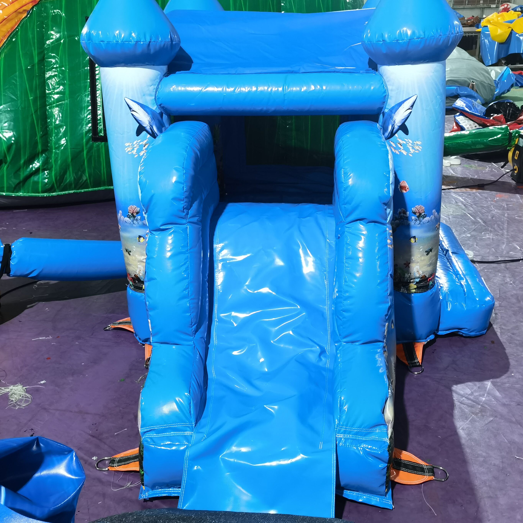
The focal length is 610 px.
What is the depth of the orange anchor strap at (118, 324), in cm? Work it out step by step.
Edge pixels: (103, 328), (134, 331)
Real size ≈ 12.5 cm
Apparent size = sqrt((134 - 103)^2 + (331 - 328)^2) = 31 px
Depth = focal length * real size / apparent size = 610 * 12.5 / 31 = 246.0 cm
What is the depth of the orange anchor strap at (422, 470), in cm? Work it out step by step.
Edge pixels: (392, 460), (447, 478)
Real size ≈ 16.0 cm
Apparent size = sqrt((447 - 392)^2 + (478 - 460)^2) = 58 px
Depth = focal length * real size / apparent size = 610 * 16.0 / 58 = 168.3 cm
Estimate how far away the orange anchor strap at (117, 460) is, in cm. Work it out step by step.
Edge pixels: (95, 461), (139, 460)
Real size ≈ 12.2 cm
Apparent size = sqrt((139 - 95)^2 + (461 - 460)^2) = 44 px
Depth = focal length * real size / apparent size = 610 * 12.2 / 44 = 169.1 cm
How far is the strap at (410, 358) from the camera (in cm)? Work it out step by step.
Edge pixels: (415, 342), (415, 374)
Real size ≈ 11.7 cm
Apparent size = 374 - 342 = 32 px
Depth = focal length * real size / apparent size = 610 * 11.7 / 32 = 223.0 cm
